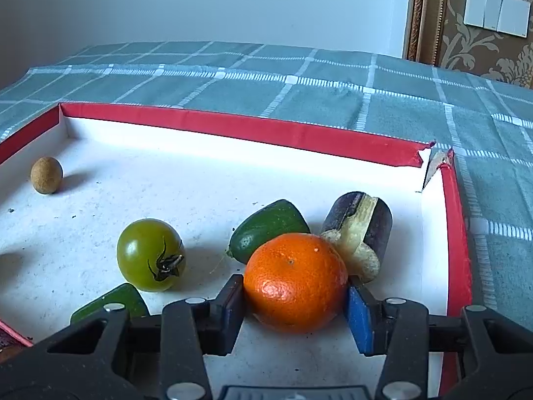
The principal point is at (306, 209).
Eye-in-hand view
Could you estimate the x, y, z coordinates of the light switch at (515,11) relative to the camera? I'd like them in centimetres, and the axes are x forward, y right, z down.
(63.8, 49.1, -41.0)
